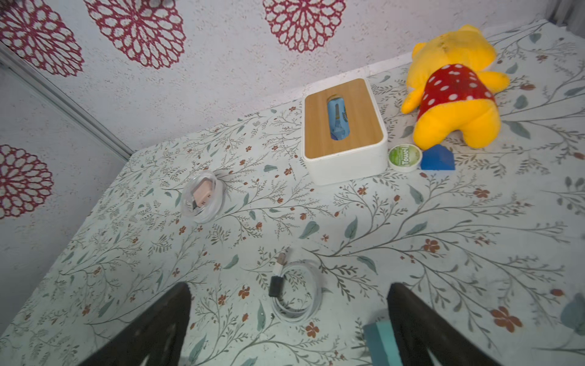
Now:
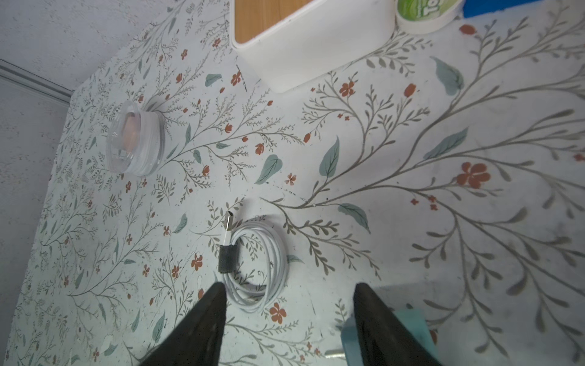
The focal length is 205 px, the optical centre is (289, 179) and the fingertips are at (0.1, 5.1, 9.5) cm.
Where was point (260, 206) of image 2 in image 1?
[302, 253]
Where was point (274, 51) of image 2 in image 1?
[325, 165]
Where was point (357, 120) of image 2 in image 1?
[368, 209]
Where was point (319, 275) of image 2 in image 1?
[344, 301]
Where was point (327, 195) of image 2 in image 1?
[350, 250]
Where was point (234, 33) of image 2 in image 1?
[304, 152]
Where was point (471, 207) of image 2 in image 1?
[432, 262]
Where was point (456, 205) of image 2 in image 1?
[424, 261]
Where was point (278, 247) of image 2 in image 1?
[315, 280]
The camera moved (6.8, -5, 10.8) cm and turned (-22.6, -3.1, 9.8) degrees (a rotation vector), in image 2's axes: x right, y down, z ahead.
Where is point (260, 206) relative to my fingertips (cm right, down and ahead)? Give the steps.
In image 1: (302, 253)
Lens distortion: small
Corrected for the turn = (302, 253) rotated by (22.6, 3.1, -9.8) degrees = (317, 166)
Shift in x = 317 - 260 = 57 px
Pixels from centre = 317 - 289 = 28 px
Depth = (focal length · move right - pixels from centre · move ahead) / shift = (205 · 6.8 - 28 · 10.8) / 57 = (1394 - 302.4) / 57 = 1091.6 / 57 = 19.2 cm
Right of the camera ≈ -2.7 cm
Down from the camera ≈ 2.3 cm
Offset = (right, down, depth) - fingertips = (-2.7, 2.3, 19.2) - (0.1, 5.1, 9.5) = (-2.8, -2.8, 9.7) cm
Between the fingers? no
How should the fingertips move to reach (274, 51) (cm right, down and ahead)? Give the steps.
In image 1: (325, 165)
Lens distortion: small
Corrected for the turn = (325, 165) rotated by (22.6, 3.1, -9.8) degrees = (331, 68)
Shift in x = 331 - 274 = 57 px
Pixels from centre = 331 - 289 = 42 px
Depth = (focal length · move right - pixels from centre · move ahead) / shift = (205 · 6.8 - 42 · 10.8) / 57 = (1394 - 453.6) / 57 = 940.4 / 57 = 16.5 cm
Right of the camera ≈ -1.2 cm
Down from the camera ≈ -9.7 cm
Offset = (right, down, depth) - fingertips = (-1.2, -9.7, 16.5) - (0.1, 5.1, 9.5) = (-1.3, -14.8, 7.0) cm
Between the fingers? no
